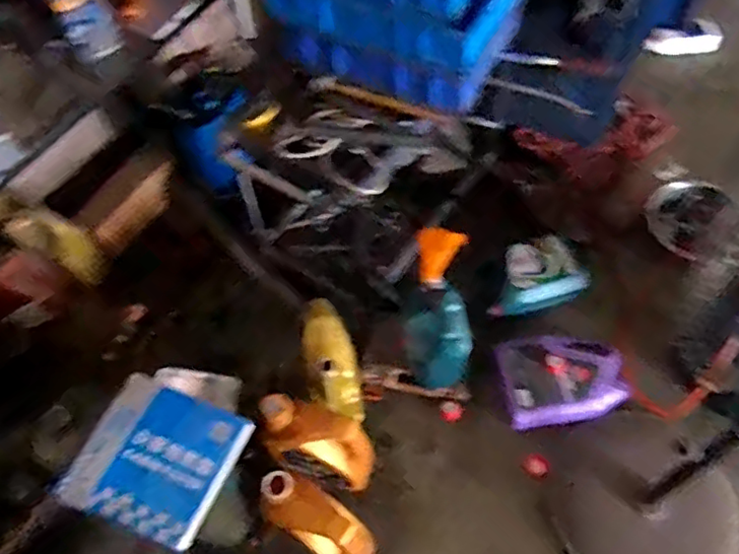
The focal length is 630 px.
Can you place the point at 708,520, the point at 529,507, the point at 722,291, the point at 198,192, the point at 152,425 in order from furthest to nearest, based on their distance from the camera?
the point at 198,192
the point at 722,291
the point at 529,507
the point at 708,520
the point at 152,425

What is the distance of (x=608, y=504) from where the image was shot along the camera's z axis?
1.35 meters

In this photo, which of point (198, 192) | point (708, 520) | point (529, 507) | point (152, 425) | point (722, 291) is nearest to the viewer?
point (152, 425)

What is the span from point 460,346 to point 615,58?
0.76 metres

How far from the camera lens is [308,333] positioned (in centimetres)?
131.9

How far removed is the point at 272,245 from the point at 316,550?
2.681 ft

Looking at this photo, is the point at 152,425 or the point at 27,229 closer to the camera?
the point at 152,425

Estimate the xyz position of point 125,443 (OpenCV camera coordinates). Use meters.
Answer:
(-0.422, 0.289, 1.086)

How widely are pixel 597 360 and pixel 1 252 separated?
4.759 feet

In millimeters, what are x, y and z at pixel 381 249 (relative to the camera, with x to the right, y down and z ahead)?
(31, -73, 1633)

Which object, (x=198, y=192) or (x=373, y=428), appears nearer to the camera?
(x=373, y=428)

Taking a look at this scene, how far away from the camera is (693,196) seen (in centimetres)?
165.2

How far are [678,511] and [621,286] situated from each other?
2.078 ft

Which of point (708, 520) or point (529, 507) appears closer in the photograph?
point (708, 520)

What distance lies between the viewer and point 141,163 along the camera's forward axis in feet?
5.89

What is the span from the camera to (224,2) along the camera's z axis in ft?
5.70

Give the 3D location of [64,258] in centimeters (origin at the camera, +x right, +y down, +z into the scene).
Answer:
(-78.2, -4.8, 161.2)

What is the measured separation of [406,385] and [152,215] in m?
0.87

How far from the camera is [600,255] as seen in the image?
173.7 centimetres

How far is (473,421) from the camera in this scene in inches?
58.02

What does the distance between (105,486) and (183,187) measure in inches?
38.45

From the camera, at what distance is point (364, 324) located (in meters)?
1.59

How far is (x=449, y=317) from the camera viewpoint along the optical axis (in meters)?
1.30
